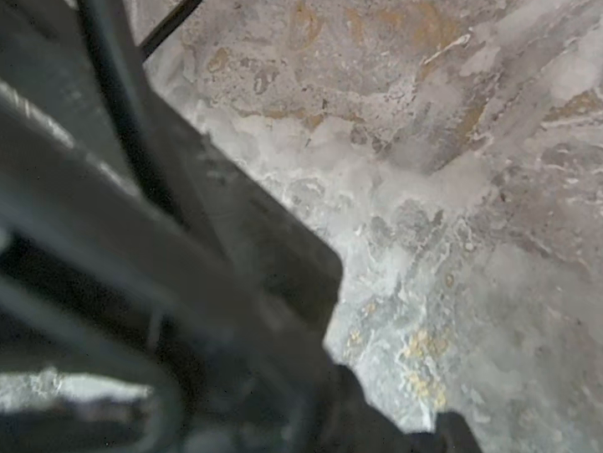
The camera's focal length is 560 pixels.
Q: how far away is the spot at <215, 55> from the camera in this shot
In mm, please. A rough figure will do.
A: 195 mm
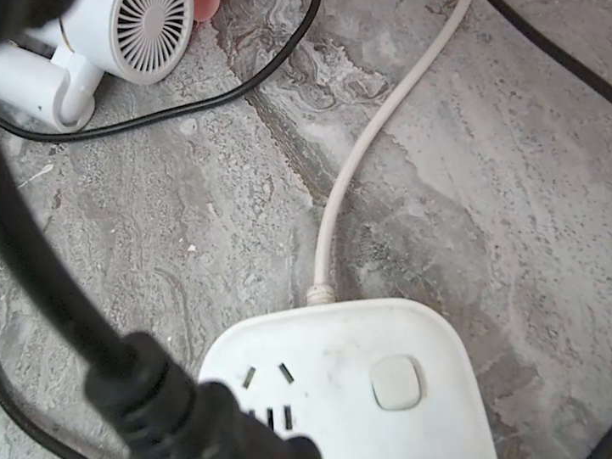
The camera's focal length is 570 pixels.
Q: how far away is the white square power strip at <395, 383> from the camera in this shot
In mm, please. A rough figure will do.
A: 198 mm
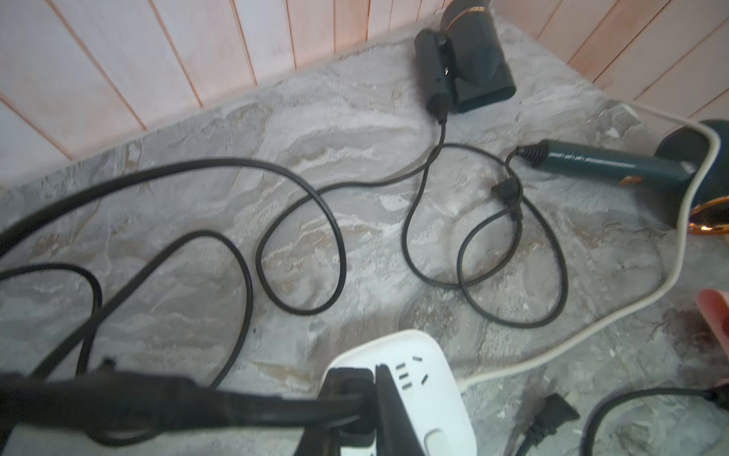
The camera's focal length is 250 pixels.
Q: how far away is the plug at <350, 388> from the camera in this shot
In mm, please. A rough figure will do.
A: 81 mm
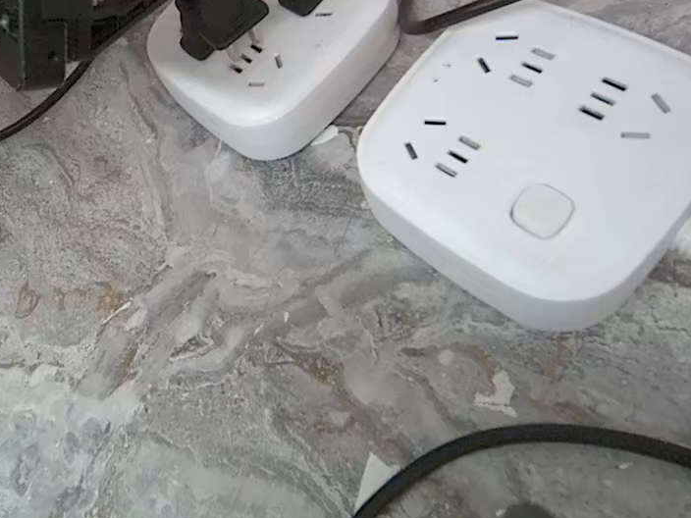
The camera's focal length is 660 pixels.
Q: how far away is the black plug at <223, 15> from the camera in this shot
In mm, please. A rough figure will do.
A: 265 mm
